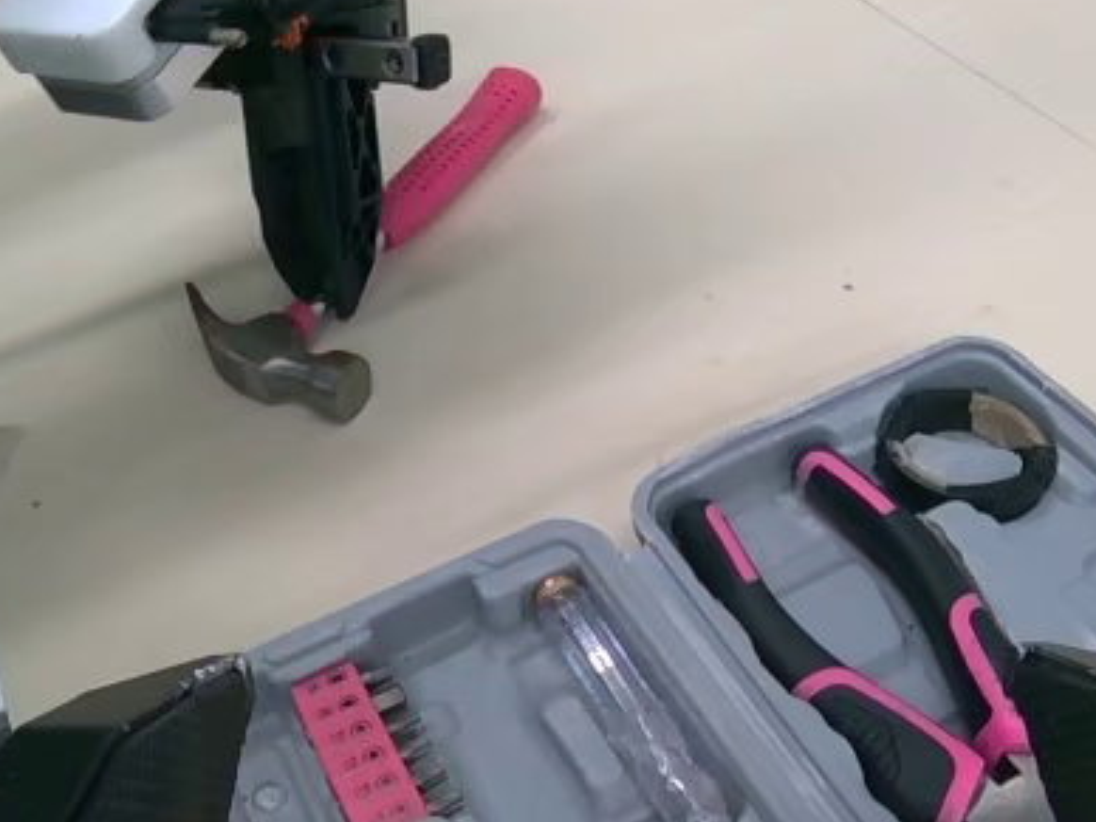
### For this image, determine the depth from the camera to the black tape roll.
Roughly 30 centimetres from the viewpoint.

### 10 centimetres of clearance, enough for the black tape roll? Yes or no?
Yes.

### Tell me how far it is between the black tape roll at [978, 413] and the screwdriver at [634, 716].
Approximately 13 centimetres.

